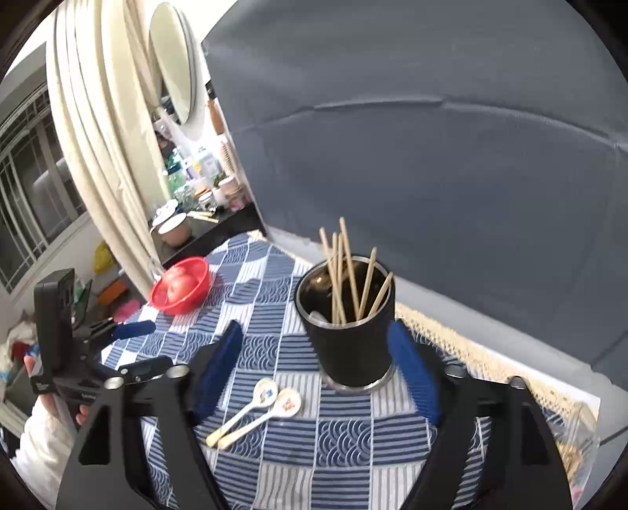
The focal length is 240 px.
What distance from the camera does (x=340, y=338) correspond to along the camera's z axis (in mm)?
216

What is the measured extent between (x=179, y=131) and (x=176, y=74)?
313 millimetres

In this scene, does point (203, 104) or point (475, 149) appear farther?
point (203, 104)

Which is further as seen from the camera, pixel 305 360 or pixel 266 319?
pixel 266 319

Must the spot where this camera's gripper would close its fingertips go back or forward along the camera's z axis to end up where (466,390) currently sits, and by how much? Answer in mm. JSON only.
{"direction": "back", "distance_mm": 69}

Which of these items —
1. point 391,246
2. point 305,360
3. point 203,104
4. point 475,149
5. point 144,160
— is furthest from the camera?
point 144,160

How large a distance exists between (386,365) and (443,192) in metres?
0.233

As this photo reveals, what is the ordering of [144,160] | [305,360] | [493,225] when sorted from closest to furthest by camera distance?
[493,225] < [305,360] < [144,160]

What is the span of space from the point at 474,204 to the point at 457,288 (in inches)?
5.95

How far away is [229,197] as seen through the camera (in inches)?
27.34

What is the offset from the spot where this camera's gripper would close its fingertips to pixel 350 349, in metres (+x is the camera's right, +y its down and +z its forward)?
(0.036, 0.052, 0.099)

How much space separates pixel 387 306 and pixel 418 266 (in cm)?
19.8

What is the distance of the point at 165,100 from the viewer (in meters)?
0.891

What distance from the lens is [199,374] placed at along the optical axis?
0.071 meters

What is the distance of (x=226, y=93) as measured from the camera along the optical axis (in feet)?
1.548

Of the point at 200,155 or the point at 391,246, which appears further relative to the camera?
the point at 200,155

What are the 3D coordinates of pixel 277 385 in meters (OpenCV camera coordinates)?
(-0.054, 0.190, 0.332)

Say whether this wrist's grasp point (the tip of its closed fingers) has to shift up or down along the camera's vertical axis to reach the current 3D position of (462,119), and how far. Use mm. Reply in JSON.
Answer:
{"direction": "up", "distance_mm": 187}

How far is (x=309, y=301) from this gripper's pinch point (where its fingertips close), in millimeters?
140

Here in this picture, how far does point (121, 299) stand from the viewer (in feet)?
5.885

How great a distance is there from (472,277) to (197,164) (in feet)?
3.005

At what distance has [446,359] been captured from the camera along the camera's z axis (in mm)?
293

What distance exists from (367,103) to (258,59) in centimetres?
25.7

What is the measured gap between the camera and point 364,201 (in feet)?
1.262

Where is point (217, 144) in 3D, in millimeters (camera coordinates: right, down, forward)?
(-290, -350, 632)

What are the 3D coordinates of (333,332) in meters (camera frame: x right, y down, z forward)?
(0.018, 0.065, 0.212)

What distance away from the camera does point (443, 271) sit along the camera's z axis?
1.116ft
